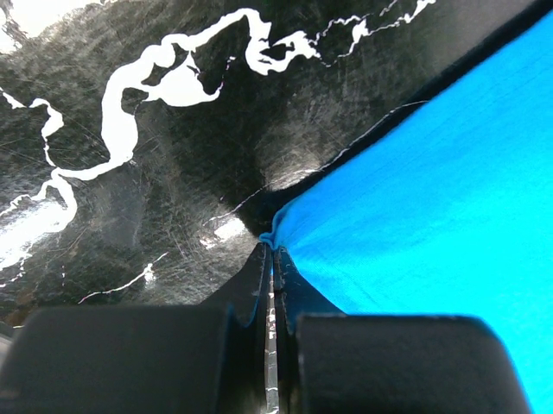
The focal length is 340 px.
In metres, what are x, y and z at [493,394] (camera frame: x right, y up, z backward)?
(0.019, -0.017, -0.030)

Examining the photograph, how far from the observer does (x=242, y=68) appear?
0.109m

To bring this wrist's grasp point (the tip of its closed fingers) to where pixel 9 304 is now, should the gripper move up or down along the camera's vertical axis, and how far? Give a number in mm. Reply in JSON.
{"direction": "down", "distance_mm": 24}

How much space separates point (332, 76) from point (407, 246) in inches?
3.74

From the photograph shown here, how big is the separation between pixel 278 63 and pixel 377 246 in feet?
0.320

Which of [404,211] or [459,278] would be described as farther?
[459,278]

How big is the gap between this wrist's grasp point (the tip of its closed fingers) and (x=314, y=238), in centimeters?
2.0

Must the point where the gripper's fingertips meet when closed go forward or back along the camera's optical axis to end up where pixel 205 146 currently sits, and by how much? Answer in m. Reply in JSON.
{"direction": "back", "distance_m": 0.025}

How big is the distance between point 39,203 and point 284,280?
0.099 m

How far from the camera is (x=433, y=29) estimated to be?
11.2cm

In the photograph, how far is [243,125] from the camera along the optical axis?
0.398ft

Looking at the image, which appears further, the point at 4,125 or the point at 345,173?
the point at 345,173

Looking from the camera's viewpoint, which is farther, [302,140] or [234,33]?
[302,140]

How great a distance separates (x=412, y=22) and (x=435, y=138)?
46 mm

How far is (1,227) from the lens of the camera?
0.427 ft

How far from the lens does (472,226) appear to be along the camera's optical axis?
0.560 feet

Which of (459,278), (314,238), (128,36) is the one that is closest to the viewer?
(128,36)

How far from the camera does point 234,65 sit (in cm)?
10.9

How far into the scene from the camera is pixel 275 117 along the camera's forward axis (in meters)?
0.122

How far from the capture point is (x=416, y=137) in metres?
0.135

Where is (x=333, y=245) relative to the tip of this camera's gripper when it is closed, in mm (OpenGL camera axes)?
(28, 3, -9)

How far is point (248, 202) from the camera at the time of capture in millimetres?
142

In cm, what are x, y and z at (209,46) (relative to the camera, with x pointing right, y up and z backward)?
(-2.1, 5.1, -10.4)

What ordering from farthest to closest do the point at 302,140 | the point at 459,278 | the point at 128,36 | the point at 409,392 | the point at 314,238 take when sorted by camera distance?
1. the point at 459,278
2. the point at 314,238
3. the point at 302,140
4. the point at 128,36
5. the point at 409,392

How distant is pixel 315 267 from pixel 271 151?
0.212ft

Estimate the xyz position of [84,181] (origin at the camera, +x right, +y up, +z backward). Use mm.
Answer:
(-72, 11, -125)
